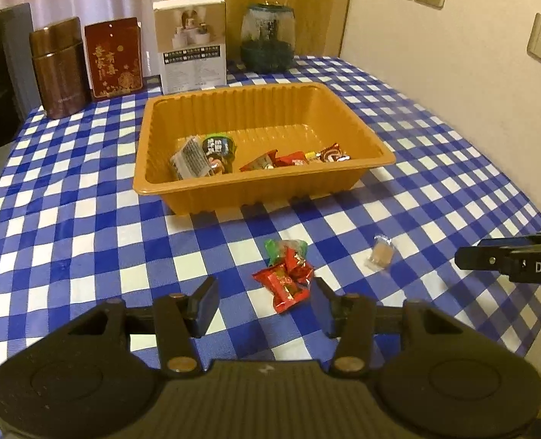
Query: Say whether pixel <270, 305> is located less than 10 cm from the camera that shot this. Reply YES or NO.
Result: NO
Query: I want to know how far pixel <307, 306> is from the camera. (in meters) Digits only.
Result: 0.239
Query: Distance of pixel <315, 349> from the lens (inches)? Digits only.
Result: 8.4
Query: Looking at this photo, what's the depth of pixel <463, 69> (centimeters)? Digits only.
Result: 43.3
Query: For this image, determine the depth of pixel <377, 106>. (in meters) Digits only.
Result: 0.534
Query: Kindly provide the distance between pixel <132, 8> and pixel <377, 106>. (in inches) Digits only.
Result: 49.0
